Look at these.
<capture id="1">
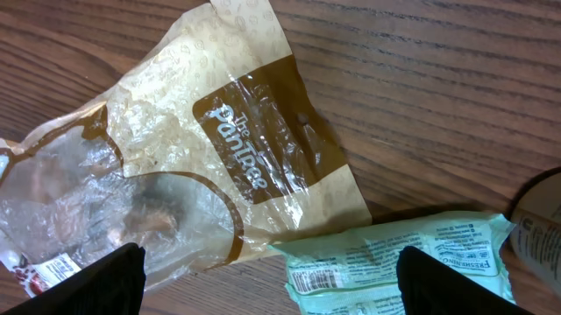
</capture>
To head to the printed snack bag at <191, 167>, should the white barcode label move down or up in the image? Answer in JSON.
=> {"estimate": "up"}
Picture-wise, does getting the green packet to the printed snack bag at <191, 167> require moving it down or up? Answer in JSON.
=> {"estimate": "up"}
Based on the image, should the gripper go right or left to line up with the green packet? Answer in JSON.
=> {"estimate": "right"}
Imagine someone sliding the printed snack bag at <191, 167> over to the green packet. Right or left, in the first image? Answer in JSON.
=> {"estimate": "right"}
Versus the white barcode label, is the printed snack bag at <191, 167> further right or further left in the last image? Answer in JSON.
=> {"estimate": "left"}
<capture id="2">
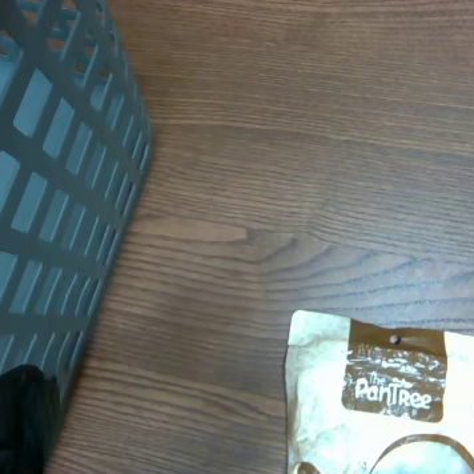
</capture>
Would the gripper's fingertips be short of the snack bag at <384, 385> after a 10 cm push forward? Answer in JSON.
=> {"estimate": true}
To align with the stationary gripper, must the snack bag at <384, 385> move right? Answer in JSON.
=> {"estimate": false}
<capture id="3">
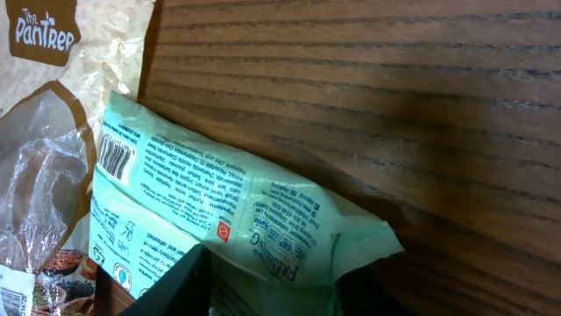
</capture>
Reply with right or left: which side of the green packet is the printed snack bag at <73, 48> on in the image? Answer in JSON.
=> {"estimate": "left"}
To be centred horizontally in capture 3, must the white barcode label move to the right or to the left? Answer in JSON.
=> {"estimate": "right"}
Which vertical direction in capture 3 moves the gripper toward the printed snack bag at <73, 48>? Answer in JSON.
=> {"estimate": "up"}
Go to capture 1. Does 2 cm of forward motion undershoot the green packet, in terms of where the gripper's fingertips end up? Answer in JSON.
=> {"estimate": true}
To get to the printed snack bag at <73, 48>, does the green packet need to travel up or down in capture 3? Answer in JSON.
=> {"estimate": "up"}
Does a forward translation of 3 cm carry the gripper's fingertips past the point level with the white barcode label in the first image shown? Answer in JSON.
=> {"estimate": false}
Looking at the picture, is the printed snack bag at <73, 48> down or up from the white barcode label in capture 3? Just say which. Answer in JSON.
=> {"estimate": "up"}
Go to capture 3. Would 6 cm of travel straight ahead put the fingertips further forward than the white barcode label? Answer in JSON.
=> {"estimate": true}
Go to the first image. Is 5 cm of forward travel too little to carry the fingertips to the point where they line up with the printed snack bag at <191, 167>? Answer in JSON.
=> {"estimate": true}
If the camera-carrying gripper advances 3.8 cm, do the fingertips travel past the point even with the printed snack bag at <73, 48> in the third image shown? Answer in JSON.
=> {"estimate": false}
